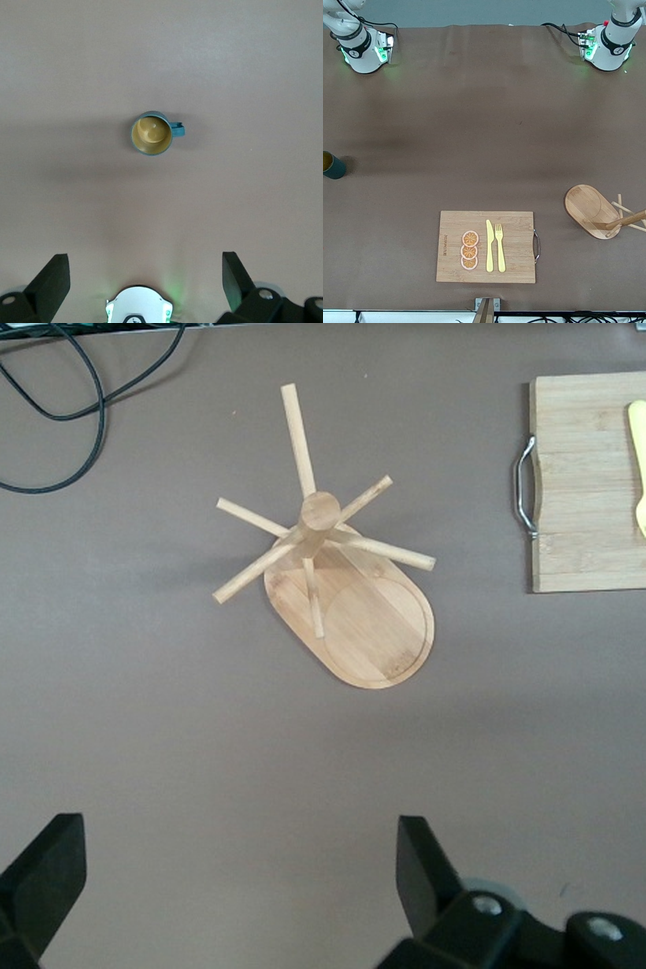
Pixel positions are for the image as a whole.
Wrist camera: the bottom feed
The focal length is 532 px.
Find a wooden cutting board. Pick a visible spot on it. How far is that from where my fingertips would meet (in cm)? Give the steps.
Where the fingertips would meet: at (240, 847), depth ≈ 16.4 cm
Wooden cutting board: at (618, 482), depth ≈ 59.0 cm
Ahead = object depth - fingertip depth = 59.0 - 16.4 = 42.6 cm
Right of the fingertips ≈ 39.6 cm
Down from the fingertips ≈ -24.6 cm
Straight-line distance = √(ahead² + right² + down²) = √(42.6² + 39.6² + (-24.6)²) = 63.2 cm
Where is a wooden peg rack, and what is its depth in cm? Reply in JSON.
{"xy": [347, 585], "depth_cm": 60.7}
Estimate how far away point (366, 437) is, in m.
0.608
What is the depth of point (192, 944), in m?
0.647
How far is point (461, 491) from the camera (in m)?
0.610
